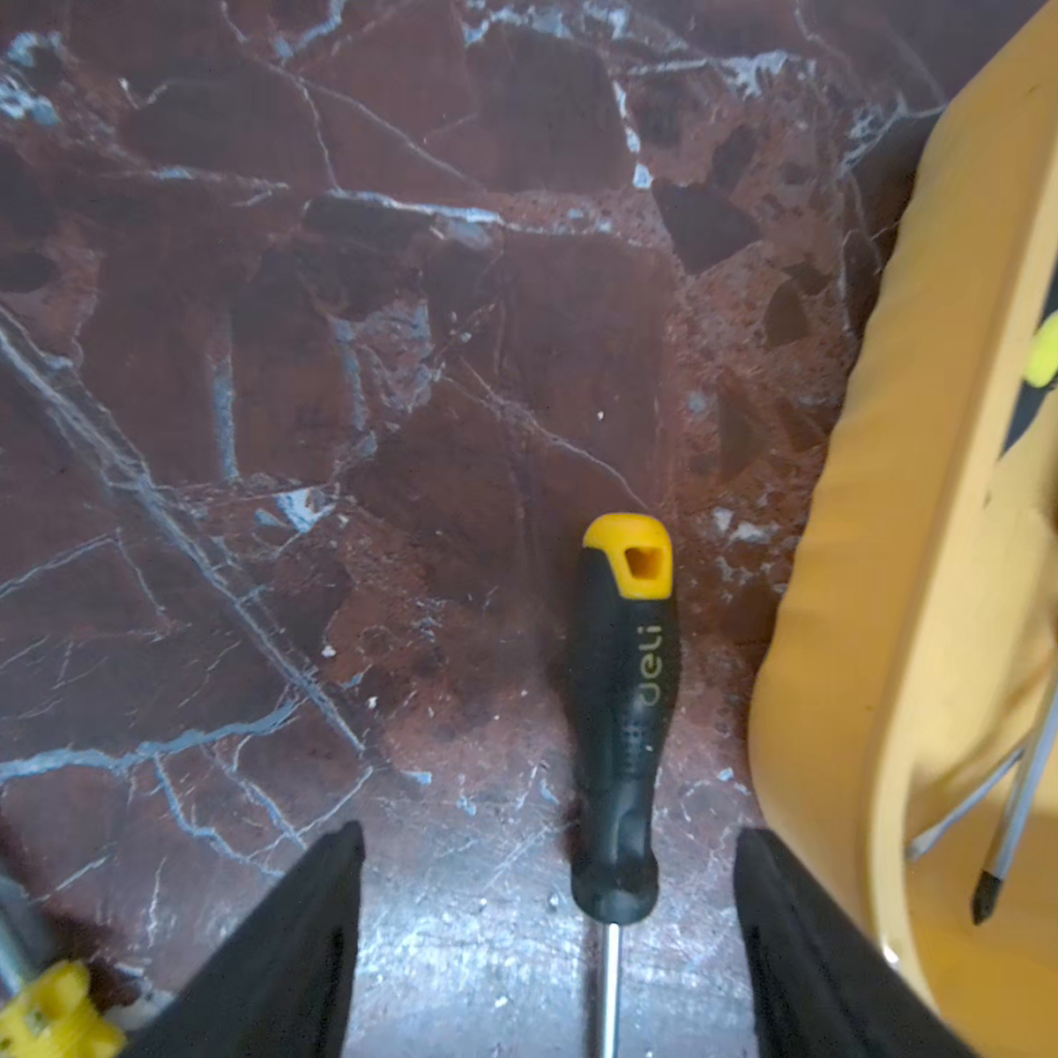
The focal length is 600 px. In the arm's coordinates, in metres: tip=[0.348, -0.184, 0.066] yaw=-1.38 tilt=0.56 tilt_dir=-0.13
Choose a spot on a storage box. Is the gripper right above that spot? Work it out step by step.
Storage box: pixel (893, 551)
Spot straight below the gripper: (502, 754)
Offset right in the image ≈ 0.067 m
Offset up in the image ≈ 0.046 m
Image right, in the arm's axes = (cos(yaw), sin(yaw)) = (cos(-1.38), sin(-1.38)) = (0.190, -0.982)
Image up, in the arm's axes = (-sin(yaw), cos(yaw)) = (0.982, 0.190)
Move = offset right · image right + offset up · image up = 0.067 · (0.190, -0.982) + 0.046 · (0.982, 0.190) = (0.058, -0.057) m
New position = tip + move = (0.348, -0.184) + (0.058, -0.057) = (0.406, -0.241) m
Distance to move = √(0.058² + (-0.057)²) = 0.081 m
Lined up (within 0.02 m)? 0.081 ≥ 0.02, so no
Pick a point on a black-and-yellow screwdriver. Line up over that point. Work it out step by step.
Black-and-yellow screwdriver: pixel (622, 706)
Spot straight below the gripper: (502, 754)
Offset right in the image ≈ 0.022 m
Offset up in the image ≈ 0.015 m
Image right, in the arm's axes = (cos(yaw), sin(yaw)) = (cos(-1.38), sin(-1.38)) = (0.190, -0.982)
Image up, in the arm's axes = (-sin(yaw), cos(yaw)) = (0.982, 0.190)
Move = offset right · image right + offset up · image up = 0.022 · (0.190, -0.982) + 0.015 · (0.982, 0.190) = (0.019, -0.019) m
New position = tip + move = (0.348, -0.184) + (0.019, -0.019) = (0.367, -0.203) m
Distance to move = √(0.019² + (-0.019)²) = 0.027 m
Lined up before the move (within 0.02 m)? 0.027 ≥ 0.02, so no
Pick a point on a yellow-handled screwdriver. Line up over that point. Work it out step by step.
Yellow-handled screwdriver: pixel (55, 1011)
Spot straight below the gripper: (502, 754)
Offset right in the image ≈ -0.092 m
Offset up in the image ≈ -0.040 m
Image right, in the arm's axes = (cos(yaw), sin(yaw)) = (cos(-1.38), sin(-1.38)) = (0.190, -0.982)
Image up, in the arm's axes = (-sin(yaw), cos(yaw)) = (0.982, 0.190)
Move = offset right · image right + offset up · image up = -0.092 · (0.190, -0.982) + (-0.040) · (0.982, 0.190) = (-0.057, 0.083) m
New position = tip + move = (0.348, -0.184) + (-0.057, 0.083) = (0.291, -0.101) m
Distance to move = √((-0.057)² + 0.083²) = 0.101 m
Lined up before the move (within 0.02 m)? 0.101 ≥ 0.02, so no
